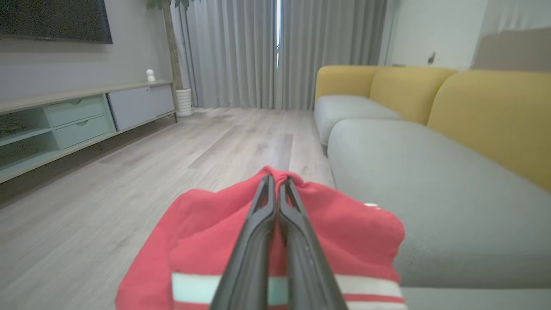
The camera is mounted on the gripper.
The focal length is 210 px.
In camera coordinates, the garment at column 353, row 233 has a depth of 0.4ft.
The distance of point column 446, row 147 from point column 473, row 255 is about 2.0ft.
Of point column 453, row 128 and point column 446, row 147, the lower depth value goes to point column 446, row 147.
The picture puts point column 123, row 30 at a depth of 6.9ft.
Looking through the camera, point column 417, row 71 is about 5.0ft away.
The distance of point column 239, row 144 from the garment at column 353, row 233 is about 6.1ft.
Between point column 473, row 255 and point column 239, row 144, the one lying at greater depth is point column 239, row 144.
